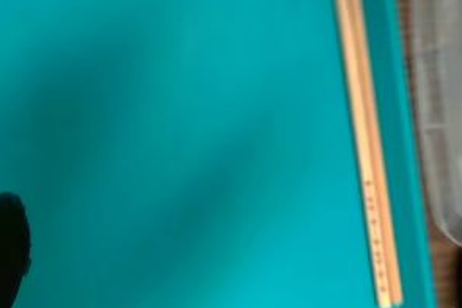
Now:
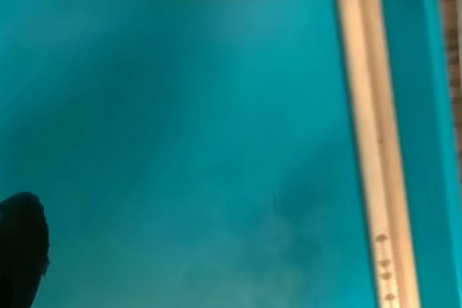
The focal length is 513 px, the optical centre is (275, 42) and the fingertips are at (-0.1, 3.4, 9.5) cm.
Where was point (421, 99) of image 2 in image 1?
[392, 97]
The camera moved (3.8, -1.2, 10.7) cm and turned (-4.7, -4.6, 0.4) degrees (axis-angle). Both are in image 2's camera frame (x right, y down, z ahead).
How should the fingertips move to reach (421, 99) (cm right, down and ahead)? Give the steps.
Same point in image 1: (392, 97)
Lens distortion: small
With the camera's turn undone = (392, 97) rotated by (4.7, 4.6, -0.4) degrees = (436, 54)
Shift in y = 54 - 99 = -45 px
Pixels from centre = 54 - 42 = 12 px
Depth = (focal length * move down - pixels from centre * move ahead) / shift = (513 * (-1.2) - 12 * 10.7) / (-45) = (-615.6 - 128.4) / (-45) = -744 / (-45) = 16.5 cm
Right of the camera = (x - centre x) * depth / focal length = (421 - 275) * 16.5 / 513 = 4.7 cm
Down from the camera = (y - centre y) * depth / focal length = (99 - 42) * 16.5 / 513 = 1.8 cm
From the fingertips = (right, down, depth) - fingertips = (4.7, 1.8, 16.5) - (-0.1, 3.4, 9.5) = (4.8, -1.6, 7.0) cm
If I closed now, would that point be between the fingertips? no
